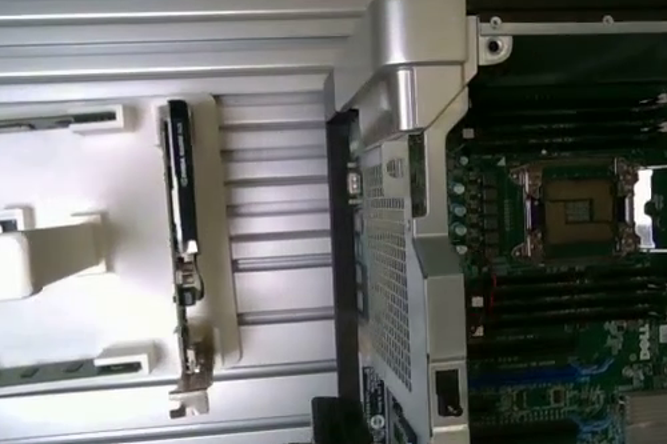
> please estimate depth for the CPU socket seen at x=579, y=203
380 mm.
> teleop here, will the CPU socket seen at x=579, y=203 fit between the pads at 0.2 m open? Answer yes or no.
Yes.
